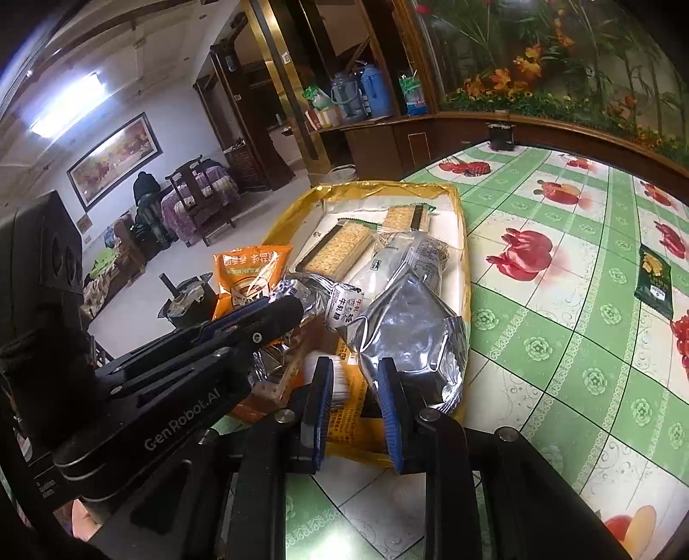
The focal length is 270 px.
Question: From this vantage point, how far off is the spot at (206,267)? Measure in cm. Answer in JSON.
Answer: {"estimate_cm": 225.5}

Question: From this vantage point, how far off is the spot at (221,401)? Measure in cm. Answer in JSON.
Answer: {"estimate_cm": 7.2}

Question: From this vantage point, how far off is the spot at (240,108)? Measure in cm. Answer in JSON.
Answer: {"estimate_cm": 267.1}

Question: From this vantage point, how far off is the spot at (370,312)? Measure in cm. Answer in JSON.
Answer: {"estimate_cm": 15.4}

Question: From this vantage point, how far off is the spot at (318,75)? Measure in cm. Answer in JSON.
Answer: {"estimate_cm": 151.7}

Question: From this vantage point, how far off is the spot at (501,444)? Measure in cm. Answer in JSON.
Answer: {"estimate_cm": 6.0}

